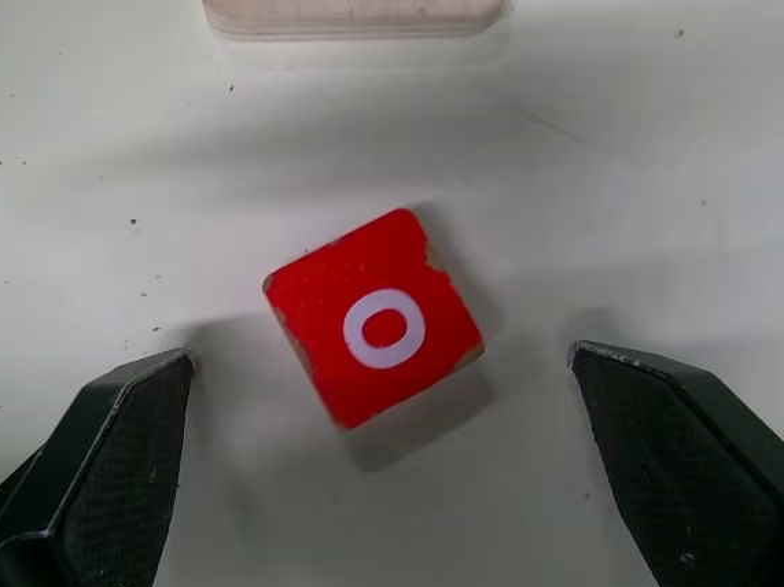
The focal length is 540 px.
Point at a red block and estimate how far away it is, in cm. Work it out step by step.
Pixel: (376, 321)
Edge pixels: (334, 243), (416, 393)
Size in pixels = √((416 - 334)² + (393 - 243)²) = 171 px
True size ≈ 3.2 cm
Distance = focal length · true size / size in pixels = 540 · 3.2 / 171 = 10.1 cm
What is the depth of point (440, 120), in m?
0.117
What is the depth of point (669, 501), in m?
0.073
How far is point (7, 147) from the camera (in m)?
0.112
